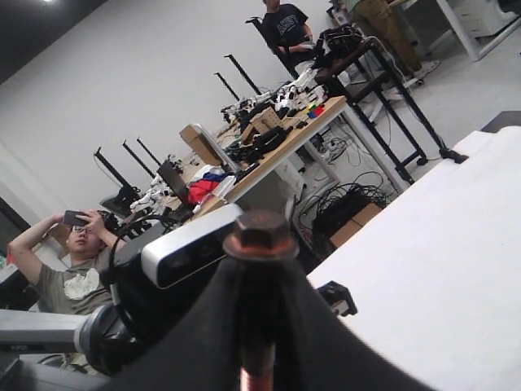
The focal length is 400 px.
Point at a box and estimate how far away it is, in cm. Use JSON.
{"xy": [196, 140], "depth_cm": 217.3}
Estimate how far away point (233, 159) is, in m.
2.148
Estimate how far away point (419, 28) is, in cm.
395.7
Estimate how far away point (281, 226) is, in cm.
10.9
